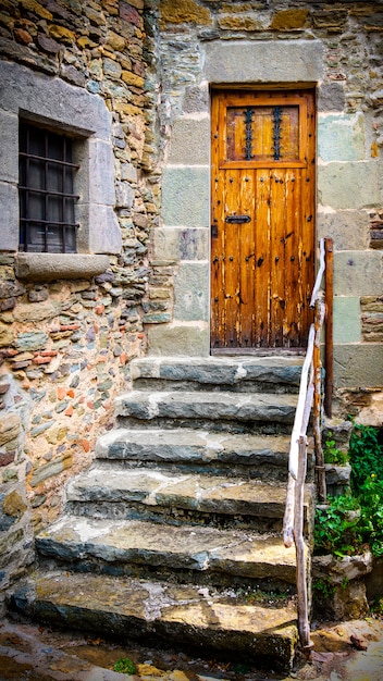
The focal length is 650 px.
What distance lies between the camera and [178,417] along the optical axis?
5082mm

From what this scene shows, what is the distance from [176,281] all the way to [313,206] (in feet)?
4.46

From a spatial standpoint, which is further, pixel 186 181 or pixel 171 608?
pixel 186 181

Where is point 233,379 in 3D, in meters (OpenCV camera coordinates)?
(0.34, 0.31, 5.29)

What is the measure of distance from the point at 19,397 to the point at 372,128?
11.7ft

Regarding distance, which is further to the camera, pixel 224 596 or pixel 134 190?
pixel 134 190

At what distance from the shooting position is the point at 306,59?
538 centimetres

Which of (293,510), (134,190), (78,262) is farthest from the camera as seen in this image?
(134,190)

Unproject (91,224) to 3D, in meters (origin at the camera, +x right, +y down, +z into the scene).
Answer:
(-0.73, -0.85, 4.76)

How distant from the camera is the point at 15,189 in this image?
13.0 feet

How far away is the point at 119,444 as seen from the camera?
4852 millimetres

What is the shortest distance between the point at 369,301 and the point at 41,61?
3127mm

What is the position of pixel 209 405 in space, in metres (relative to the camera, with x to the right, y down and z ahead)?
(0.14, 0.50, 5.04)

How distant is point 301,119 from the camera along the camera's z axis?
559 cm

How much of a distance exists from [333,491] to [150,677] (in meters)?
2.09

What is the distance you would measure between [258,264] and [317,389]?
61.6 inches

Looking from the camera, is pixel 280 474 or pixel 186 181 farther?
pixel 186 181

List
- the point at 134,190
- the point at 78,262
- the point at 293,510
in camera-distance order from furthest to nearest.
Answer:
1. the point at 134,190
2. the point at 78,262
3. the point at 293,510

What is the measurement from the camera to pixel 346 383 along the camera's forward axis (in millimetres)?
5484

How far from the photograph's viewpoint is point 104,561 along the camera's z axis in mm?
4023

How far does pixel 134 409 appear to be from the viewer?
516 cm

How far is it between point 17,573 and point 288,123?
4.16 m

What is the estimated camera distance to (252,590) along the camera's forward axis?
149 inches
